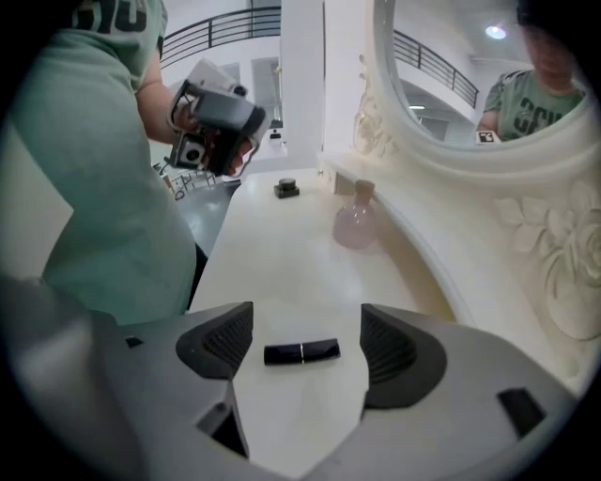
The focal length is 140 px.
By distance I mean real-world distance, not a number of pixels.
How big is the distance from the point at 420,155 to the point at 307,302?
11.90 inches

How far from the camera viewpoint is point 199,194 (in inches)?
94.68

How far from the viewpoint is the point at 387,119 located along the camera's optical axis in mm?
236

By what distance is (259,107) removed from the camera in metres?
0.093

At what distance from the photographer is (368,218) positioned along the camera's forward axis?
213 millimetres

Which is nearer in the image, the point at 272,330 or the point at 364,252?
the point at 272,330

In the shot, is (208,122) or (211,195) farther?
(211,195)

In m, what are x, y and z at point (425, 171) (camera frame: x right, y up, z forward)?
(0.219, 0.114, 0.188)

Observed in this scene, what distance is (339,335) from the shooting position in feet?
0.452

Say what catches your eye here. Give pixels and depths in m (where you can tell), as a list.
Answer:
- black lipstick tube (300, 352): 0.114 m
- low shelf ledge (413, 221): 0.142 m
- pink glass bottle (356, 226)
- small dark square compact (286, 189): 0.389 m

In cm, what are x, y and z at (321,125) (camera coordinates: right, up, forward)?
(13.4, 72.1, 77.9)

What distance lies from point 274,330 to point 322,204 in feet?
0.989

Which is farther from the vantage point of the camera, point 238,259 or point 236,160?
point 238,259

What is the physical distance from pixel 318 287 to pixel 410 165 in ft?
0.933

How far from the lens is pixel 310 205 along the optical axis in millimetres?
358

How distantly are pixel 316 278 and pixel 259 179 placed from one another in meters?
0.474

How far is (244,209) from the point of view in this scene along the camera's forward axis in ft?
1.171

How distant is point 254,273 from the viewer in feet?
0.672
